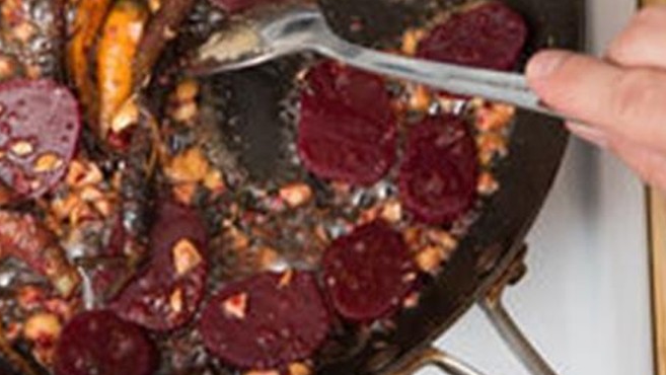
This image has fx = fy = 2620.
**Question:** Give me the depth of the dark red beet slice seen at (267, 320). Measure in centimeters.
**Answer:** 91.8 centimeters

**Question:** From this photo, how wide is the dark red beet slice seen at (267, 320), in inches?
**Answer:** 1.7 inches

